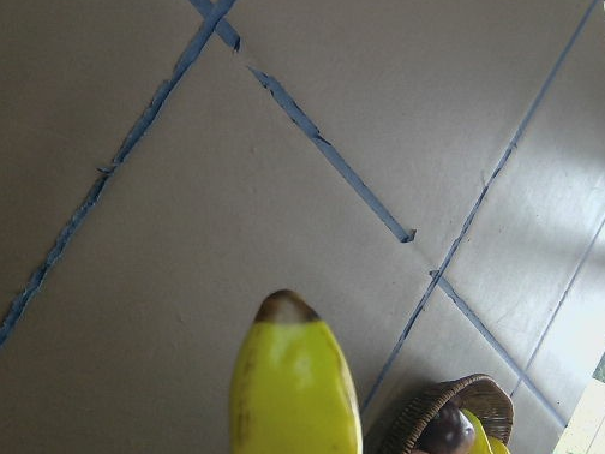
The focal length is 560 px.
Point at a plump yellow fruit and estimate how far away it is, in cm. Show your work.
Pixel: (294, 422)
Opposite edges: (231, 396), (354, 396)
Apparent size = 354 - 231 = 123 px
Actual size ~ 3.2 cm
Depth = focal length * actual size / apparent size = 560 * 3.2 / 123 = 14.6 cm
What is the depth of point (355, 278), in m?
0.500
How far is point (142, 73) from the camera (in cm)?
31.0
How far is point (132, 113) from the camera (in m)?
0.313
